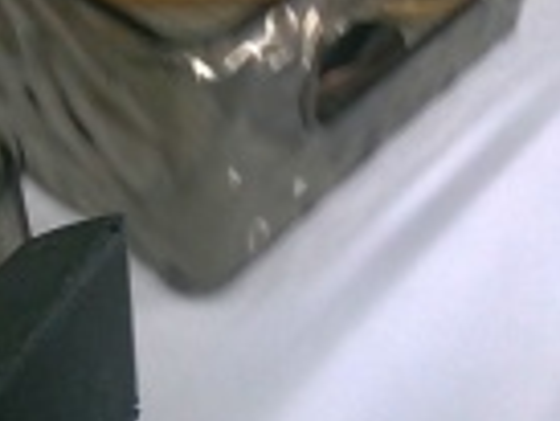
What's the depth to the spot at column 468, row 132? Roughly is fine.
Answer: Maybe 10 in.
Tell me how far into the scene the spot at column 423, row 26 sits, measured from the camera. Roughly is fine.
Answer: About 9 in from the camera.
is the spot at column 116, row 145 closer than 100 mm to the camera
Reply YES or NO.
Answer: NO
